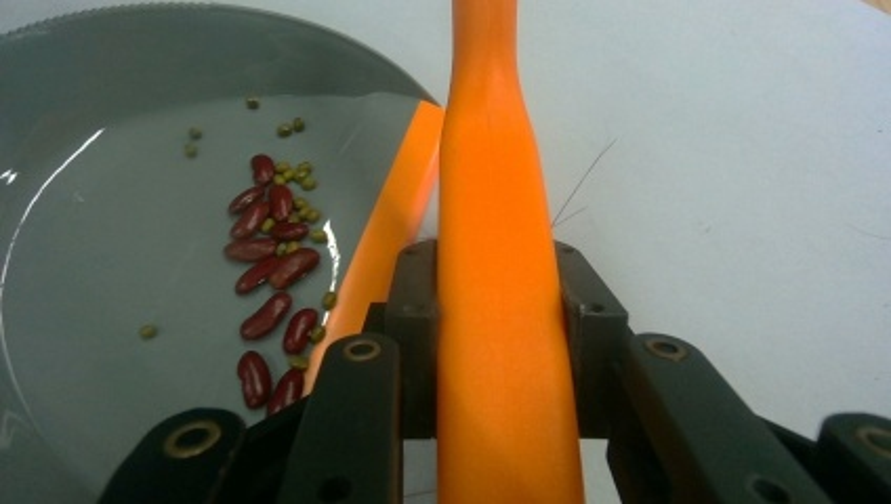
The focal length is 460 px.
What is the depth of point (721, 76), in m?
0.222
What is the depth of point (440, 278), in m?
0.088
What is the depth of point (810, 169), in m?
0.196
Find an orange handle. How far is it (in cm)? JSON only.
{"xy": [505, 408], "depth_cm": 7.1}
